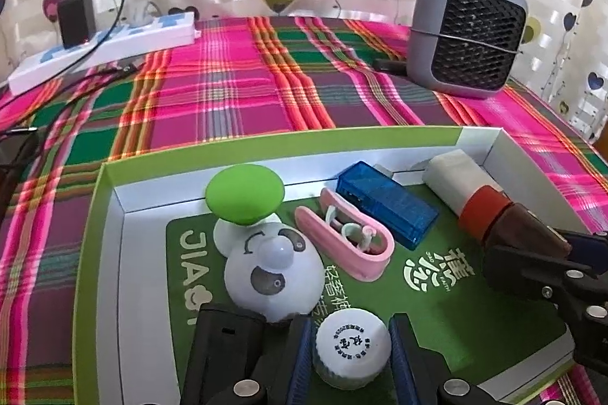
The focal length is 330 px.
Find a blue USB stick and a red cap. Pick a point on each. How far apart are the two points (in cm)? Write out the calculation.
Blue USB stick: pixel (384, 202), depth ~ 16.1 cm
Red cap: pixel (480, 210), depth ~ 15.1 cm
Offset in the image plane ~ 4.6 cm
Depth offset = 16.1 - 15.1 = 1.0 cm
Distance = sqrt(offset in the image plane**2 + depth offset**2) = sqrt(4.6**2 + 1.0**2) = 4.7 cm
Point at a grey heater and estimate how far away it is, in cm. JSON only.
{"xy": [468, 28], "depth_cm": 23.9}
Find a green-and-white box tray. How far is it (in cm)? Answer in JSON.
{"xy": [100, 260], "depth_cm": 11.0}
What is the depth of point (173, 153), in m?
0.135
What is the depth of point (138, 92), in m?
0.223
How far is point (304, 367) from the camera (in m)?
0.099
